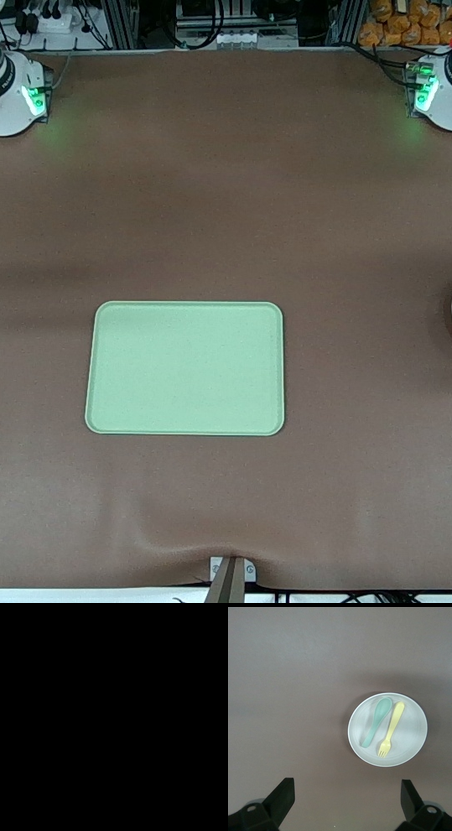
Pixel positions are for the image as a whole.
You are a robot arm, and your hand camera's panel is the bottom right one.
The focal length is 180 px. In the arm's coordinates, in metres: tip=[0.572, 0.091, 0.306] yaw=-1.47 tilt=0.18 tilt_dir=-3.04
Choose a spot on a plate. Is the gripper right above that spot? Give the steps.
Plate: at (412, 731)
Going straight down, the gripper lands at: (355, 714)
Offset right in the picture ≈ 0.149 m
Offset up in the picture ≈ -0.052 m
Picture right, in the arm's axes = (cos(yaw), sin(yaw)) = (cos(-1.47), sin(-1.47)) = (0.101, -0.995)
Picture up, in the arm's axes = (-sin(yaw), cos(yaw)) = (0.995, 0.101)
Move = offset right × picture right + offset up × picture up = 0.149 × (0.101, -0.995) + (-0.052) × (0.995, 0.101) = (-0.037, -0.154) m
Target = tip + move = (0.572, 0.091) + (-0.037, -0.154) = (0.535, -0.063) m
Length of the move = √((-0.037)² + (-0.154)²) = 0.158 m
Lined up (within 0.02 m)? 0.158 ≥ 0.02, so no
